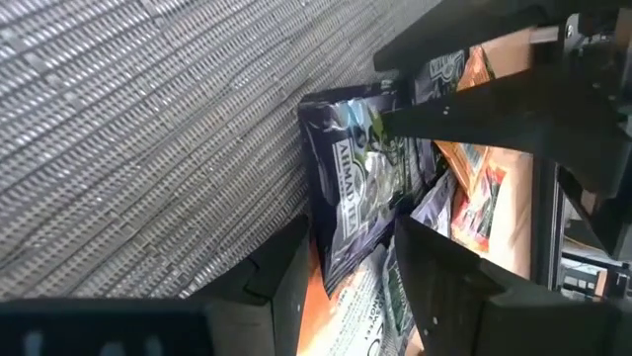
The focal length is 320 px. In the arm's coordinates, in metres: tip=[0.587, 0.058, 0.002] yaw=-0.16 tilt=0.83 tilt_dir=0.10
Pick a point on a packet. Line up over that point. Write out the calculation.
Packet: at (356, 161)
Going straight down, the gripper lands at: (346, 233)
Offset right in the image ≈ -0.001 m
Offset up in the image ≈ 0.024 m
Image right, in the arm's axes = (cos(yaw), sin(yaw)) = (cos(-0.16), sin(-0.16)) = (0.987, -0.159)
Image up, in the arm's axes = (-sin(yaw), cos(yaw)) = (0.159, 0.987)
Move = offset right × image right + offset up × image up = -0.001 × (0.987, -0.159) + 0.024 × (0.159, 0.987) = (0.003, 0.024) m
New position = tip + move = (0.587, 0.058) + (0.003, 0.024) = (0.590, 0.082) m
Length of the move = √(0.003² + 0.024²) = 0.024 m
Lined up before moving (within 0.02 m)? 0.024 ≥ 0.02, so no
